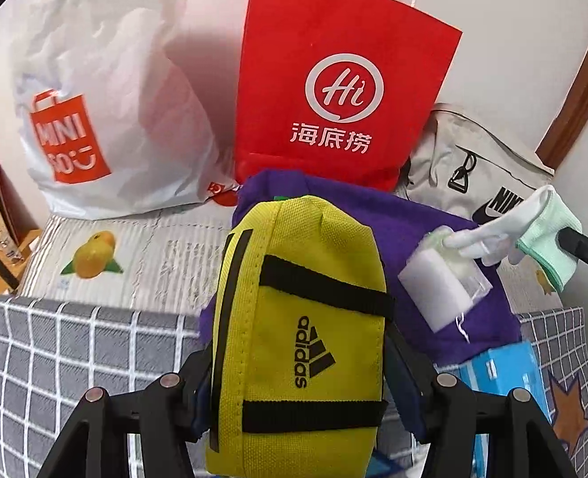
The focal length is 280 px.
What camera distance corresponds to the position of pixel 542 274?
38.8 centimetres

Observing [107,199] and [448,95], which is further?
[448,95]

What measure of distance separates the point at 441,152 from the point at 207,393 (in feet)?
1.335

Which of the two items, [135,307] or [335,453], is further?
[135,307]

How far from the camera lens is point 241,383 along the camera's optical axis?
73 mm

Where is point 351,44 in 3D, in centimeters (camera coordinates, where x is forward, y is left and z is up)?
(22.1, -5.4, 19.8)

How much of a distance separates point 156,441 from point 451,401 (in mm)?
81

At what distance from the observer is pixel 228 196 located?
344 mm

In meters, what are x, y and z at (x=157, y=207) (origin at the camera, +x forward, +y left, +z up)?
(0.286, 0.156, 0.038)

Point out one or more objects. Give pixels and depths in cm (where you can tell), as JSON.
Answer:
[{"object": "grey checked blanket", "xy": [67, 348]}, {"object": "yellow pouch", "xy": [298, 339], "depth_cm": 8.8}]

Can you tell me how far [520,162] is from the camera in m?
0.335

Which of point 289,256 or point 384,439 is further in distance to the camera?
point 384,439

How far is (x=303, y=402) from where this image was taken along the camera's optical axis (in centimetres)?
7.9

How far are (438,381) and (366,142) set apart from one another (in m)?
0.299

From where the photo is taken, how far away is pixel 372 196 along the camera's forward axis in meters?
0.351

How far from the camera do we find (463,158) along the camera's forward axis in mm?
337

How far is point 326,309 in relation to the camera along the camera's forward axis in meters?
0.097

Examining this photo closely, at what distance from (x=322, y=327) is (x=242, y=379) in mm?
34
